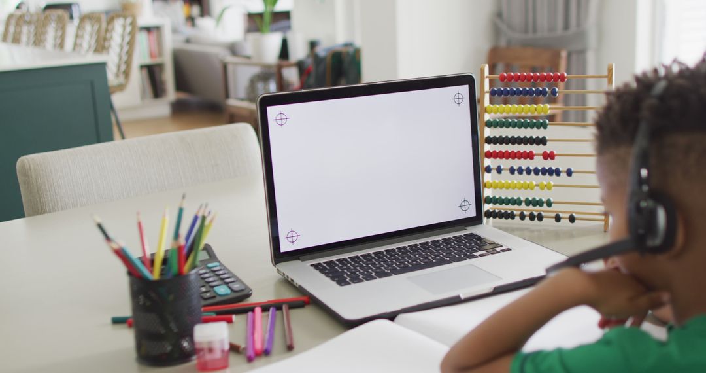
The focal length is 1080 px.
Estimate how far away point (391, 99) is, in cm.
153.6
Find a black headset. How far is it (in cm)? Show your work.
Location: (640, 205)
Edges: (624, 252), (667, 82)
Span in pixels = √((667 − 624)² + (252 − 82)²) = 175 px
Actual span ≈ 15.8 cm
Distance = focal length × actual span ÷ span in pixels = 1080 × 15.8 ÷ 175 = 97.5 cm
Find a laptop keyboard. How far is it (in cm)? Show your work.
Location: (406, 258)
Edges: (312, 267), (510, 248)
Span in pixels = √((510 − 312)² + (267 − 248)²) = 199 px
Actual span ≈ 26.9 cm
Distance = focal length × actual span ÷ span in pixels = 1080 × 26.9 ÷ 199 = 146.0 cm
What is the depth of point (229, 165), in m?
2.106
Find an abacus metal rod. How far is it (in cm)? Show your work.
Location: (567, 76)
Edges: (486, 78), (607, 76)
Span in pixels = √((607 − 486)² + (78 − 76)²) = 121 px
Actual span ≈ 18.5 cm
Distance = focal length × actual span ÷ span in pixels = 1080 × 18.5 ÷ 121 = 165.1 cm
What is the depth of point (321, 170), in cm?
149.2
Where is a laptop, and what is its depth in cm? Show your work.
Location: (384, 199)
Edges: (257, 104), (515, 288)
Span in pixels = √((515 − 257)² + (288 − 104)²) = 317 px
Actual span ≈ 44.0 cm
Distance = focal length × actual span ÷ span in pixels = 1080 × 44.0 ÷ 317 = 149.9 cm
